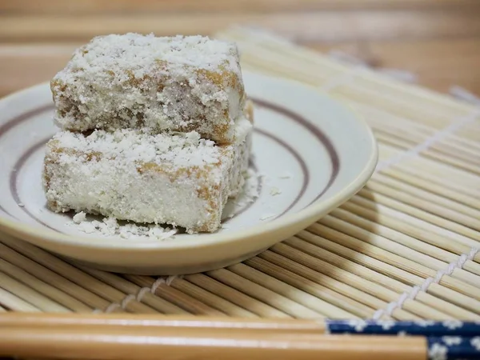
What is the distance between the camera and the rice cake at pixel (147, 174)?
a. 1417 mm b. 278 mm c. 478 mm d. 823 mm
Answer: b. 278 mm
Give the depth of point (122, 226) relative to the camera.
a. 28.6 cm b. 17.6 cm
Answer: a. 28.6 cm
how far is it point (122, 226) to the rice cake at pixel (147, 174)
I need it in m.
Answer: 0.019 m.
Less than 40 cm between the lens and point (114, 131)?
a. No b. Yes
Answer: b. Yes
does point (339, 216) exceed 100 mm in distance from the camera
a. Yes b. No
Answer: a. Yes
